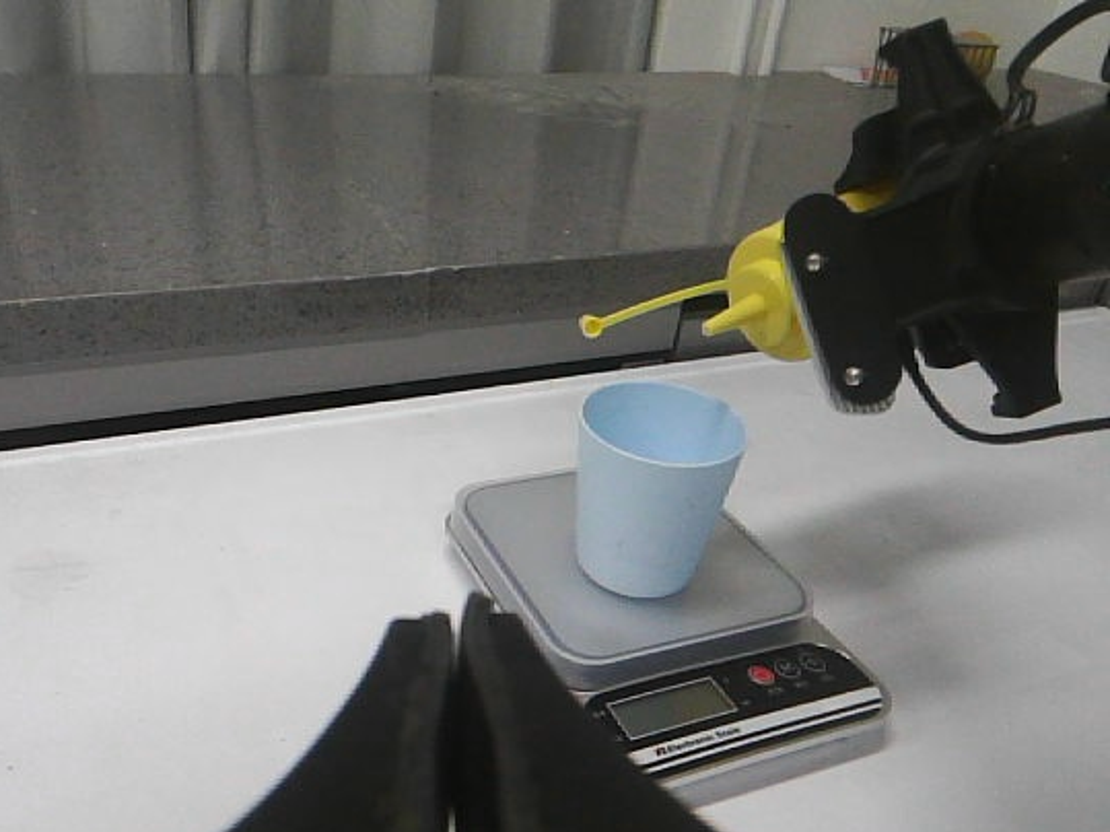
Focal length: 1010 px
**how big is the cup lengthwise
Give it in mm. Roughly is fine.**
101 mm.

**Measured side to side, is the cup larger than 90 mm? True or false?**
False.

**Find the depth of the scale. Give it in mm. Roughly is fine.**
455 mm.

